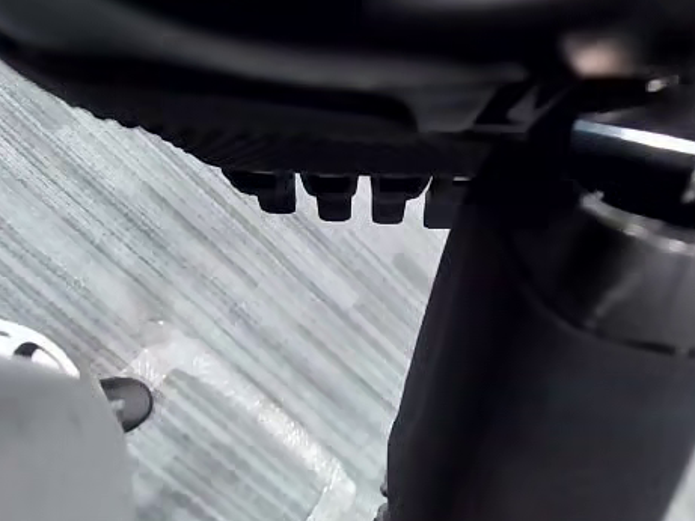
The spot at 324,419 appears at a camera distance of 612 mm.
The spot at 64,216 is at a depth of 567 mm.
The Euclidean distance from the spot at 324,419 to the spot at 529,429 measures 589 mm.
The spot at 447,435 has a depth from the camera of 67 mm.
